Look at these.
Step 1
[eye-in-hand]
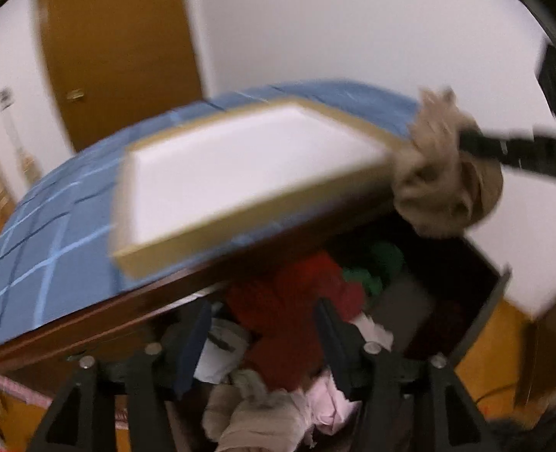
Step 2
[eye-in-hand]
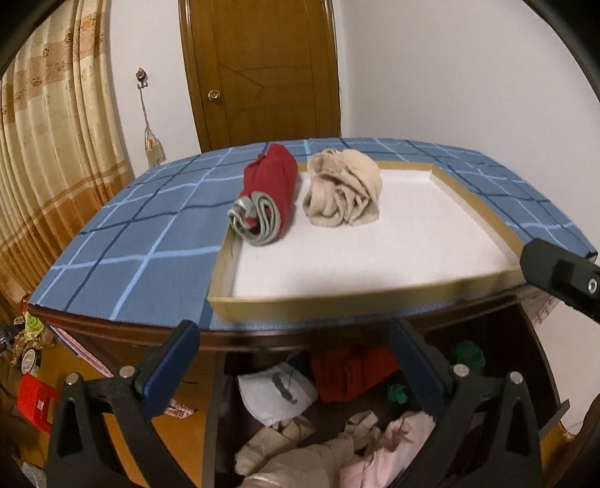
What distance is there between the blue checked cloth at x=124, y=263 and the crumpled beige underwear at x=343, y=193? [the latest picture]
about 269 mm
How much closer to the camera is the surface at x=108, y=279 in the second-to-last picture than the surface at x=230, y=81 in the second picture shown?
808 mm
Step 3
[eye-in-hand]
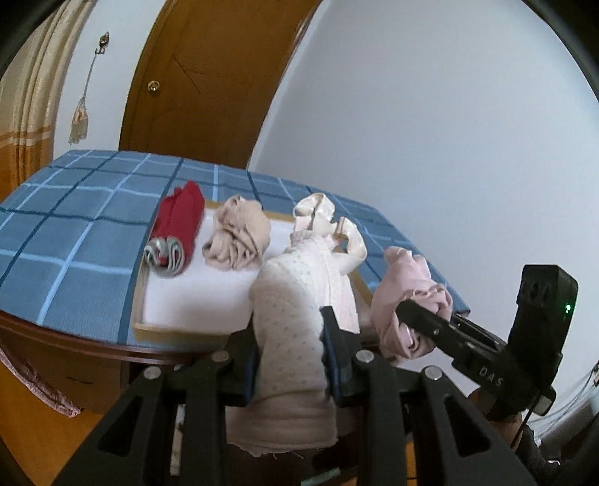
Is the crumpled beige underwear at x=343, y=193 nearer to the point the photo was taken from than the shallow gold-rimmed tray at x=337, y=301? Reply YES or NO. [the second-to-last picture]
NO
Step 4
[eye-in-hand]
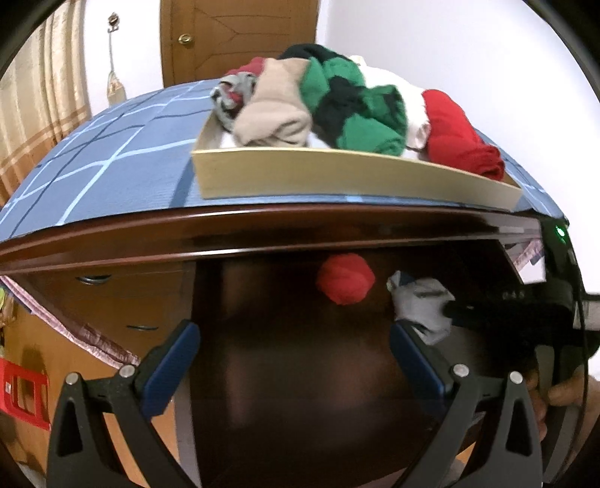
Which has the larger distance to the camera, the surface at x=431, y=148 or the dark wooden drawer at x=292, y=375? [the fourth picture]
the dark wooden drawer at x=292, y=375
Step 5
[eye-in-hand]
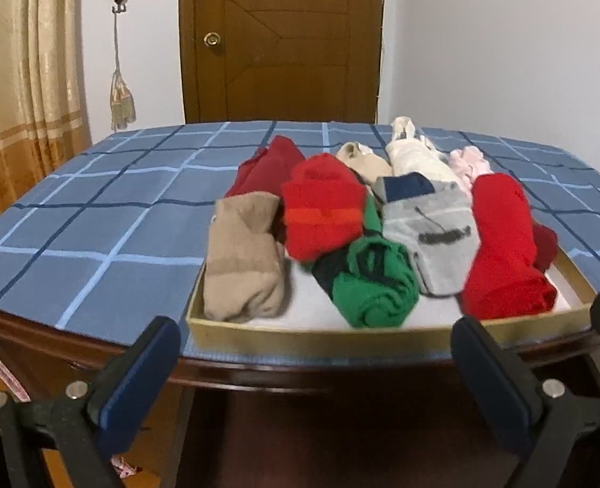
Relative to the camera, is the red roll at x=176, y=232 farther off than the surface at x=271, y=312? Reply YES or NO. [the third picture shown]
YES
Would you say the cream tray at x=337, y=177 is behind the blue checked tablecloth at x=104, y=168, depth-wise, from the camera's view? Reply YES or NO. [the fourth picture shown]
NO
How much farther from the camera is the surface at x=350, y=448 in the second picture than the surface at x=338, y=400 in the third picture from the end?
98 mm
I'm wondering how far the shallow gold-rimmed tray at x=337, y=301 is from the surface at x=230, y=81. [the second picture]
about 1332 mm
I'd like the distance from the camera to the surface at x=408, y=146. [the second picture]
about 525 mm
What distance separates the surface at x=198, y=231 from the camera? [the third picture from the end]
about 333 mm
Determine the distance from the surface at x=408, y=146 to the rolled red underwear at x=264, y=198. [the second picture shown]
about 537 mm
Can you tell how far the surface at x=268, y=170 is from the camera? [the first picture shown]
about 251 mm
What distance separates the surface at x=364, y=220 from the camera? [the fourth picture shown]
about 142 mm
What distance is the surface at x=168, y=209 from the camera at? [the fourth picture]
about 115 mm
